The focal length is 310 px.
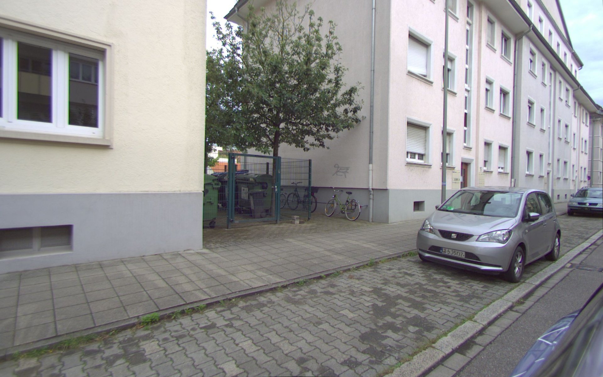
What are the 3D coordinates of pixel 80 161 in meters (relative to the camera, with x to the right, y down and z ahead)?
(-3.29, -0.34, 4.72)

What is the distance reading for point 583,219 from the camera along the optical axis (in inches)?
546

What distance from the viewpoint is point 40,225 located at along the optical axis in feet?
14.4

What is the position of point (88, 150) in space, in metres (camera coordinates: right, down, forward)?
(-3.22, -0.50, 4.80)

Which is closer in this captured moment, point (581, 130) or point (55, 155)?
point (55, 155)

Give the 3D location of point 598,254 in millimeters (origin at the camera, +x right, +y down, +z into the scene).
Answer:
(6620, 1486, 6868)

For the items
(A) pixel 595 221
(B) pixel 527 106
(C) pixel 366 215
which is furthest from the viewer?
(B) pixel 527 106

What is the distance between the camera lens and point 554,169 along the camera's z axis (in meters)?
23.6

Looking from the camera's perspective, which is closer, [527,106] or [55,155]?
[55,155]

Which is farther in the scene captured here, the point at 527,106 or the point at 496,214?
the point at 527,106

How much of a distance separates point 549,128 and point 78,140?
27.6 meters

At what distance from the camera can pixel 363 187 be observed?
11.0 m

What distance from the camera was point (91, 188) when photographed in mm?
4823

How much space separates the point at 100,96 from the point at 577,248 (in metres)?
10.6

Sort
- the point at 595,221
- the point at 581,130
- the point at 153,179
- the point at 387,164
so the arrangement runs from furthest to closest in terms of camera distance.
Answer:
the point at 581,130 → the point at 595,221 → the point at 387,164 → the point at 153,179

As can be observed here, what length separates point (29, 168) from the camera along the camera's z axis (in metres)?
4.36

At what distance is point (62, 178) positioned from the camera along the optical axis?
15.1ft

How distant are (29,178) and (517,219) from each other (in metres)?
7.38

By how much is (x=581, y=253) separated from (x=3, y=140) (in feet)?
36.0

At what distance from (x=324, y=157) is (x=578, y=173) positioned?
109 feet

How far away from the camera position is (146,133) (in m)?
5.33

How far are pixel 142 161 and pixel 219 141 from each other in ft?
30.1

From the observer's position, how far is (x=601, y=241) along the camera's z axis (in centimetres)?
852
